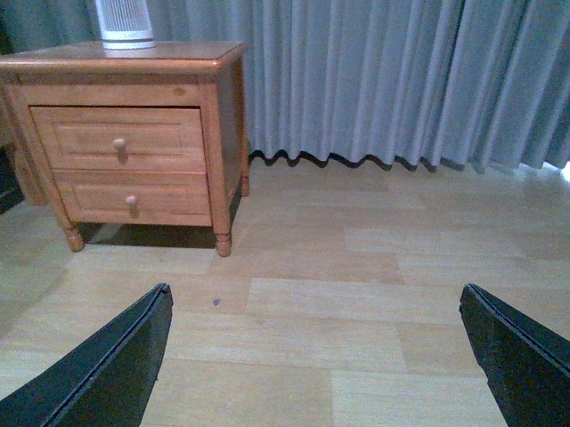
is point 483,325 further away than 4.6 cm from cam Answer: yep
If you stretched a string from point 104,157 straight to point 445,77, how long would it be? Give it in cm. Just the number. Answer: 107.2
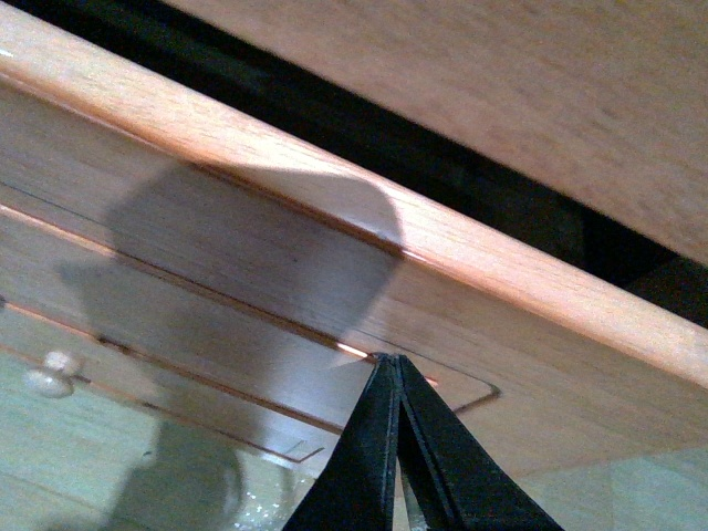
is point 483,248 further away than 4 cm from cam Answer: yep
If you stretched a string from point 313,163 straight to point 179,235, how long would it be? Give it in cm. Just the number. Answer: 3.1
